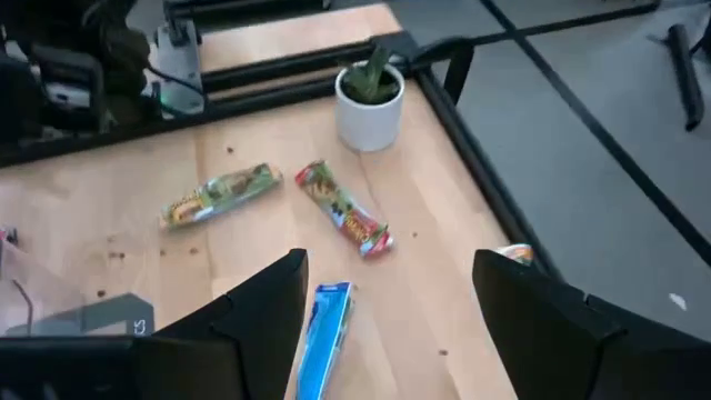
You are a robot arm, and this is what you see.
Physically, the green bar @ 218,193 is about 12.8 cm in length.
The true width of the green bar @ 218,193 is 3.8 cm.
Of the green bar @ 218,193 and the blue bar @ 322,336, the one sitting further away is the green bar.
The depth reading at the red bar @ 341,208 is 36.9 cm.
